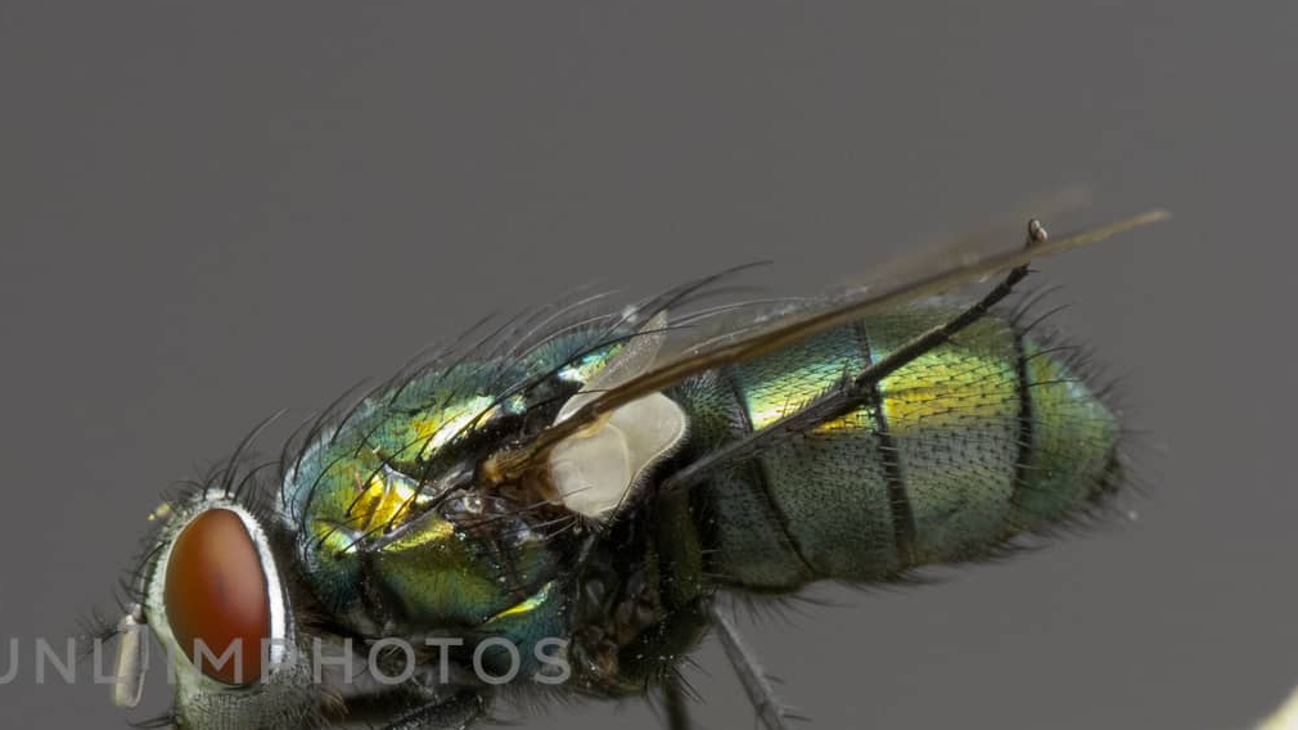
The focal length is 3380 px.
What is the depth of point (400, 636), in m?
0.030
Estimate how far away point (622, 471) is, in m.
0.029
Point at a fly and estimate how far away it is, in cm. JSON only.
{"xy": [608, 526], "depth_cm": 3.0}
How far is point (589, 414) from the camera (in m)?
0.029
